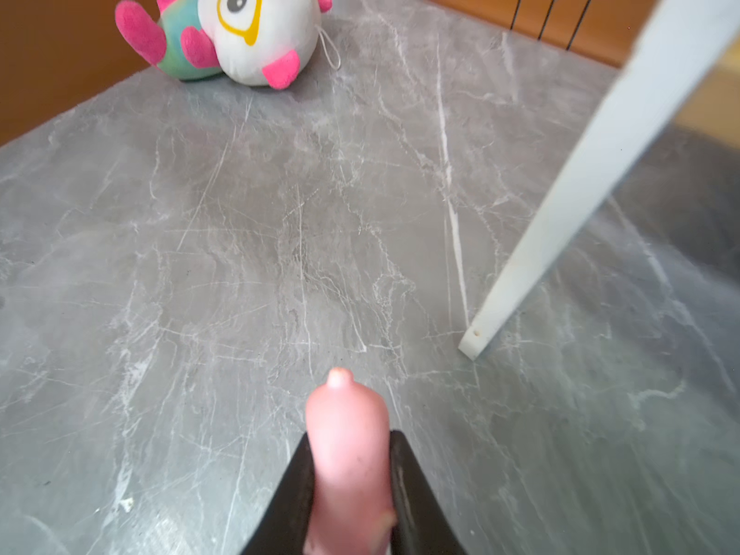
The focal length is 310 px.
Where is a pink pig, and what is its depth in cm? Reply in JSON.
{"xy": [353, 519], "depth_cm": 7.4}
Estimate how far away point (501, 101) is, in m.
0.298
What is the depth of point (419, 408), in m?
0.180
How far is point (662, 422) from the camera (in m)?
0.166
